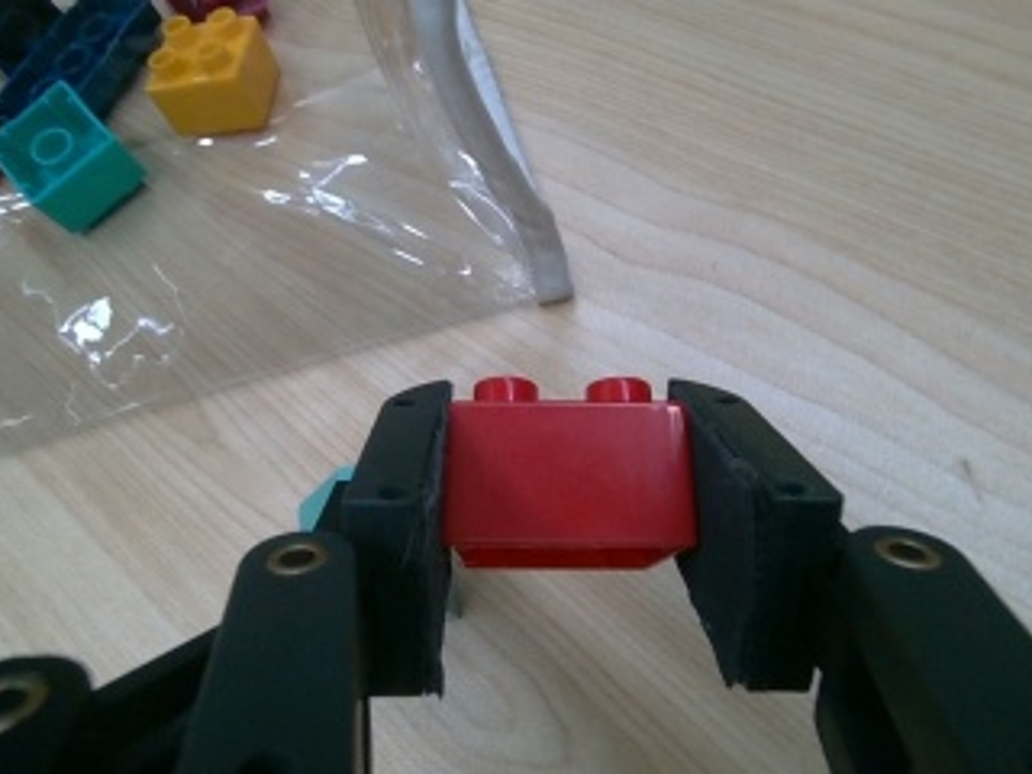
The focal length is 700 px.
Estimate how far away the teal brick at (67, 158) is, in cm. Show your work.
Actual span ≈ 3.1 cm
Edges: (27, 194), (104, 126)
Span in the image = √((104 − 27)² + (194 − 126)²) = 103 px
Distance = focal length × actual span / span in the image = 700 × 3.1 / 103 = 21.1 cm
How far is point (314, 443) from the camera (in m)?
0.184
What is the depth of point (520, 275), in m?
0.195
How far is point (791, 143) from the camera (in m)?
0.200
